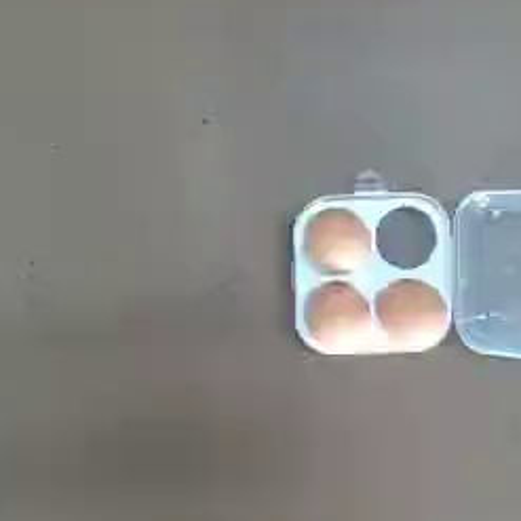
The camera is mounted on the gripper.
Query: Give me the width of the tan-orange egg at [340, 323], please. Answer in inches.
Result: 1.6 inches or so.
